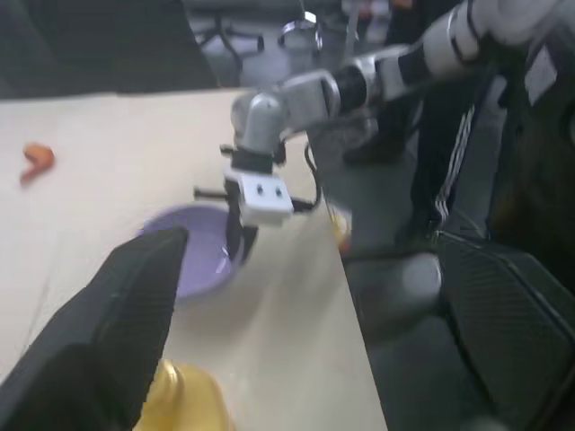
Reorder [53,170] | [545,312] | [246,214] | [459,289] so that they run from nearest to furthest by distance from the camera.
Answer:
[545,312]
[459,289]
[246,214]
[53,170]

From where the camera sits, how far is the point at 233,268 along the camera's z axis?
1.184 ft

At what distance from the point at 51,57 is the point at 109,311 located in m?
1.09

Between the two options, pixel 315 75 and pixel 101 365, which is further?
pixel 315 75

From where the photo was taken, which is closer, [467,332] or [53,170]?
[467,332]

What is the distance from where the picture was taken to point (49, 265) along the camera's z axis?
45.9cm

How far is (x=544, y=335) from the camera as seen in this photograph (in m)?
0.06

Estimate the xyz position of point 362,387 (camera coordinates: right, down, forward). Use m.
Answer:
(0.073, 0.168, 0.345)

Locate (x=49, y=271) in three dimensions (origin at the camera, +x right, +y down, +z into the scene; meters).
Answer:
(-0.306, 0.071, 0.452)

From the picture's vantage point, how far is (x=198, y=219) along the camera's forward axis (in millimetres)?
410

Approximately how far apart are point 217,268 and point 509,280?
334 mm

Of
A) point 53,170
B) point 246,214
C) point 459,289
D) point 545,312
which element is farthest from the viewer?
point 53,170

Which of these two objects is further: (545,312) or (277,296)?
(277,296)

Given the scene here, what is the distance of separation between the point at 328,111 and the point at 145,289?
37.4 centimetres

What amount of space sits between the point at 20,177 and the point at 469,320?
2.331 feet

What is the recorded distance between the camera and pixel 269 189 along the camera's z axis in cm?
34.5

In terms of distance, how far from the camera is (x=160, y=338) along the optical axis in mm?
78

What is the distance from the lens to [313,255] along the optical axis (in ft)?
1.50

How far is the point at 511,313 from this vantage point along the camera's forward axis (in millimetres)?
68

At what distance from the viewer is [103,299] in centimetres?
6.4

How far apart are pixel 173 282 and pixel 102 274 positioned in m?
0.02

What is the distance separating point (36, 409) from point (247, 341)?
1.107 ft

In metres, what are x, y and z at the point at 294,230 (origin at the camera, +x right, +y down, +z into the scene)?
(0.009, 0.019, 0.488)
